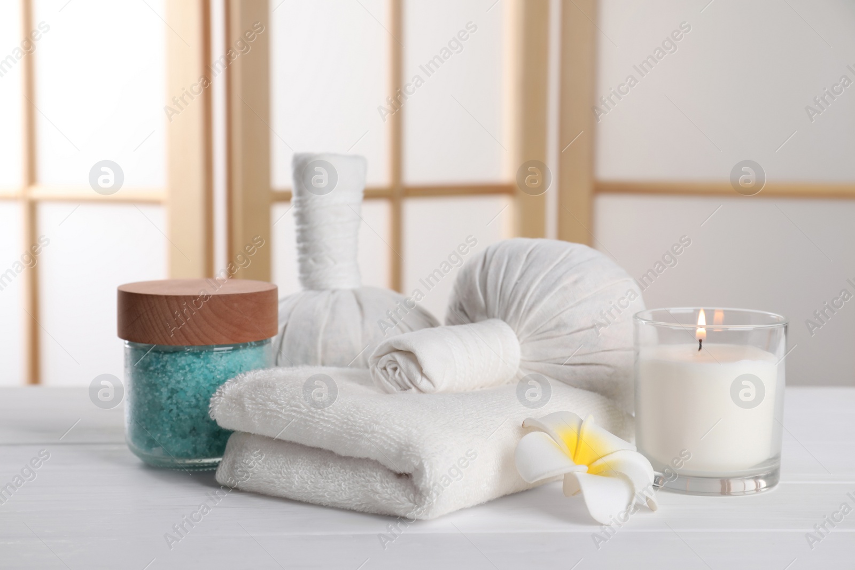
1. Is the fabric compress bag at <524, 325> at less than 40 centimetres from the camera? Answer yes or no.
no
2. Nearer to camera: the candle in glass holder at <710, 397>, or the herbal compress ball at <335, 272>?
I'd say the candle in glass holder.
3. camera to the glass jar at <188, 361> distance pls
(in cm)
Roughly 62.4 centimetres.
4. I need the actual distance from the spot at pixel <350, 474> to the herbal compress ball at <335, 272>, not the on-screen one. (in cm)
Roughly 19.4 centimetres in a straight line.
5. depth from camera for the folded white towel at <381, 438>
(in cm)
Roughly 57.2 centimetres from the viewpoint.
